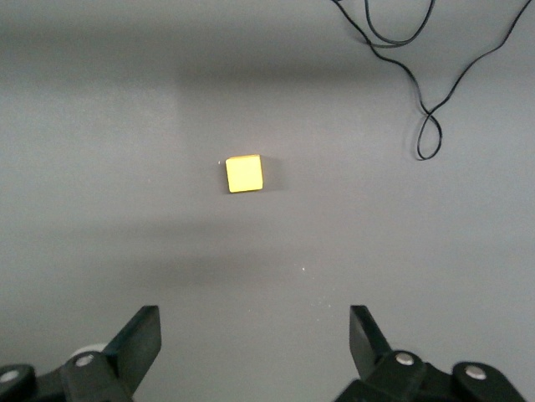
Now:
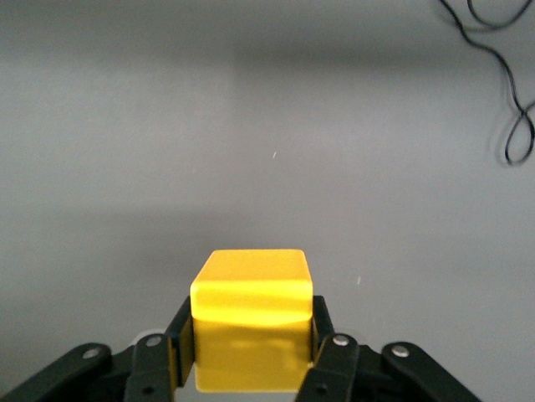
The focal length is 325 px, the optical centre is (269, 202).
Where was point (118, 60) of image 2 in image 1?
[74, 86]
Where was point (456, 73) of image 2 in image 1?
[371, 83]
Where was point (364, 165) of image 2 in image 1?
[299, 167]
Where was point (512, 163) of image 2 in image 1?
[424, 158]
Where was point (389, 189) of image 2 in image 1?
[322, 187]
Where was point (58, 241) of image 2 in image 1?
[31, 251]
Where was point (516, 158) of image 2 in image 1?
[427, 153]
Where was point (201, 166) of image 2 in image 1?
[156, 176]
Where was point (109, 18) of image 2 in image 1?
[64, 50]
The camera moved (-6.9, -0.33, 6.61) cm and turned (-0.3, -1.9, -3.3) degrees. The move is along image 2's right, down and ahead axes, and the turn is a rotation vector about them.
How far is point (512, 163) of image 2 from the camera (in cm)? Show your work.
Same point in image 1: (424, 158)
Lens distortion: small
Corrected for the turn = (424, 158) rotated by (0.3, 1.9, 3.3) degrees = (440, 165)
Shift in x = 440 - 512 = -72 px
Pixels from centre = 440 - 269 = 171 px
Depth = (focal length × move right - pixels from centre × move ahead) / shift = (325 × (-6.9) - 171 × 6.61) / (-72) = (-2242.5 - 1130.31) / (-72) = -3372.81 / (-72) = 46.8 cm
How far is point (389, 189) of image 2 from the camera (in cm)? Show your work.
Same point in image 1: (322, 187)
Lens distortion: small
Corrected for the turn = (322, 187) rotated by (0.3, 1.9, 3.3) degrees = (334, 189)
Shift in x = 334 - 389 = -55 px
Pixels from centre = 334 - 269 = 65 px
Depth = (focal length × move right - pixels from centre × move ahead) / shift = (325 × (-6.9) - 65 × 6.61) / (-55) = (-2242.5 - 429.65) / (-55) = -2672.15 / (-55) = 48.6 cm
